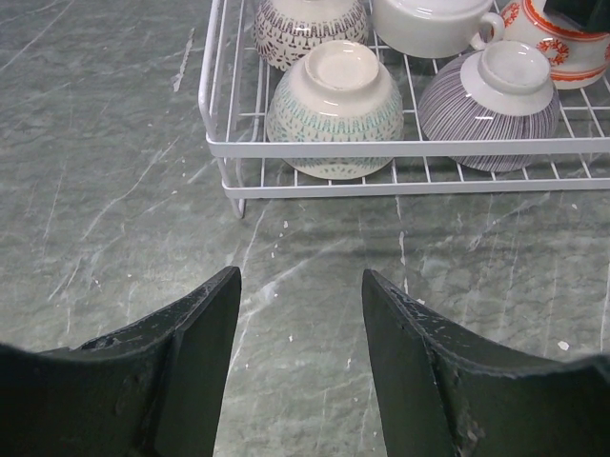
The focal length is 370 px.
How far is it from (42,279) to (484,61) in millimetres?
390

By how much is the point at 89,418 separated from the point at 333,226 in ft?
0.930

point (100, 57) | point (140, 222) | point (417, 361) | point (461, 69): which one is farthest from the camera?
point (100, 57)

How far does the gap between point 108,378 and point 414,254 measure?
28.8 centimetres

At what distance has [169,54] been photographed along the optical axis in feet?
1.388

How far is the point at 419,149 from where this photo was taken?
9.33 inches

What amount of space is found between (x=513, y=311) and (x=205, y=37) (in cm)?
43.1

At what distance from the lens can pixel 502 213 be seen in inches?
13.15

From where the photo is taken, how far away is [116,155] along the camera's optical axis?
362 mm

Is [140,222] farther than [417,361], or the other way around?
[140,222]

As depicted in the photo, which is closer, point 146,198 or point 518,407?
point 518,407

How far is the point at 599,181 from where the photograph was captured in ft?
1.077

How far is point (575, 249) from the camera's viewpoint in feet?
1.045

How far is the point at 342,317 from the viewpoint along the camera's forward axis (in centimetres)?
29.4

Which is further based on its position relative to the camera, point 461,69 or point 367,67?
point 461,69

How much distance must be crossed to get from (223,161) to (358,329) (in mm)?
162

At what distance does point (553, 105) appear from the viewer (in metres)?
0.280

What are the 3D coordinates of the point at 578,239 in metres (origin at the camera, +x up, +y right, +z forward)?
(-0.007, 0.240, 0.323)

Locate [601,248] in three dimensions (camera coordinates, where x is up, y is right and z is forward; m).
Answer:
(-0.015, 0.258, 0.319)

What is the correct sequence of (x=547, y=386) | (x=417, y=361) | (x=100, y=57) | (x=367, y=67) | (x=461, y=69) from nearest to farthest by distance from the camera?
(x=547, y=386)
(x=417, y=361)
(x=367, y=67)
(x=461, y=69)
(x=100, y=57)

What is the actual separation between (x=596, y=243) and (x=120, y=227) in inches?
16.41

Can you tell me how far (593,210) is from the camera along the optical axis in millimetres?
335

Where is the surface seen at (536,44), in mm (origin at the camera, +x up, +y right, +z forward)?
(163, 202, 321)
